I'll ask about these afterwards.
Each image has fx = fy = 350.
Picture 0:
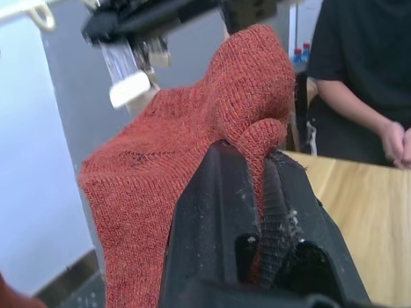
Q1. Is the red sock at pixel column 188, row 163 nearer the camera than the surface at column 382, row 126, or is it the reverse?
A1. the red sock at pixel column 188, row 163

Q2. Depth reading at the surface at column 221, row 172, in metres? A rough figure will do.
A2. 0.07 meters

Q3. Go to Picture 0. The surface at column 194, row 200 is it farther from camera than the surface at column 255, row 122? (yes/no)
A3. no

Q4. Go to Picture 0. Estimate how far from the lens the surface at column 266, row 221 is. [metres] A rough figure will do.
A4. 0.07 meters

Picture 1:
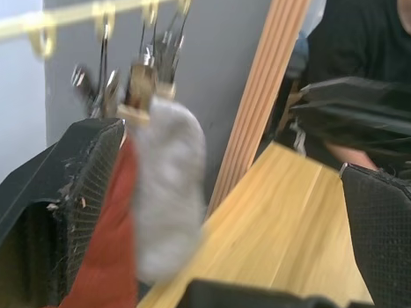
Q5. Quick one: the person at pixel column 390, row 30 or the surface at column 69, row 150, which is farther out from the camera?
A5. the person at pixel column 390, row 30

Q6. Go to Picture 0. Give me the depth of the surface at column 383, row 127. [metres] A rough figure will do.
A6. 0.90 meters

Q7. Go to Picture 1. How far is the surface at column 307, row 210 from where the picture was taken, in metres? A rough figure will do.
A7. 0.47 meters

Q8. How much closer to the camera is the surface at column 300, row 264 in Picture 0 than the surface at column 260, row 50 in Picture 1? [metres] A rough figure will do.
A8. 0.38 meters

